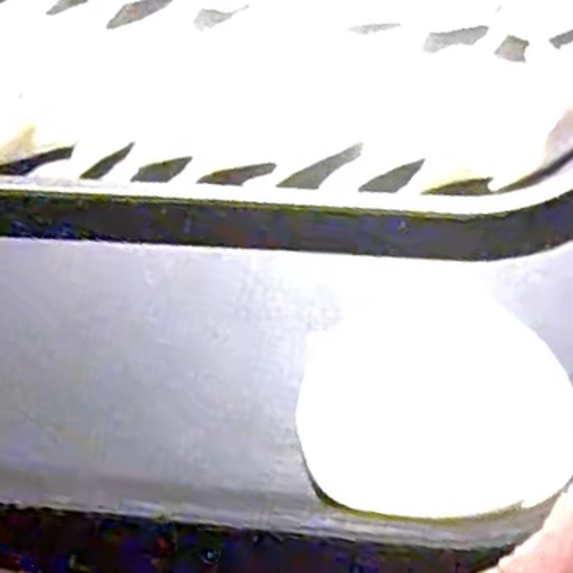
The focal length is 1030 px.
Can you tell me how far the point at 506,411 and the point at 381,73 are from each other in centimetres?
16.6

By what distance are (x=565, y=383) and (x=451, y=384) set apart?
0.038m

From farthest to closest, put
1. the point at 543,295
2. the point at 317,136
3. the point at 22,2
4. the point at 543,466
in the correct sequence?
the point at 22,2, the point at 317,136, the point at 543,295, the point at 543,466

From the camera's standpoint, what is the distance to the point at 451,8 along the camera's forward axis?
0.459 meters

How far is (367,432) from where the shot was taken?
341 mm

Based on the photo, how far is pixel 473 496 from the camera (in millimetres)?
325

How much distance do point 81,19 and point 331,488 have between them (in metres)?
0.275

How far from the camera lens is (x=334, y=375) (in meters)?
0.352

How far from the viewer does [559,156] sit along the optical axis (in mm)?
390

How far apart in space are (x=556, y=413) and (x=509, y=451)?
0.021m

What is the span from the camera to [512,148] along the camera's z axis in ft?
1.294

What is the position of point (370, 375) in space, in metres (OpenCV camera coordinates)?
(0.029, 0.030, 0.352)

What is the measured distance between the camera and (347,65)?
443mm

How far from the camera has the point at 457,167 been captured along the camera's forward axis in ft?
1.292

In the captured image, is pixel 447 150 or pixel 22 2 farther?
pixel 22 2

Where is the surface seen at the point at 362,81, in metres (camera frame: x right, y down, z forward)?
(0.033, -0.088, 0.435)

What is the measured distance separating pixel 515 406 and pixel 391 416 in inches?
1.62

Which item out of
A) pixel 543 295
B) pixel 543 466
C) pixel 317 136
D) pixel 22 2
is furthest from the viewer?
pixel 22 2

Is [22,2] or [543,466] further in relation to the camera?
[22,2]

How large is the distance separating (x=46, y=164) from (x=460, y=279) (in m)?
0.178

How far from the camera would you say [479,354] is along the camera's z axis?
13.98 inches

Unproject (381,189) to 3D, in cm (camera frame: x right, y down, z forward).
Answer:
(3.8, -3.9, 40.7)

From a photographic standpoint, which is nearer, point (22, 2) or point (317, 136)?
point (317, 136)
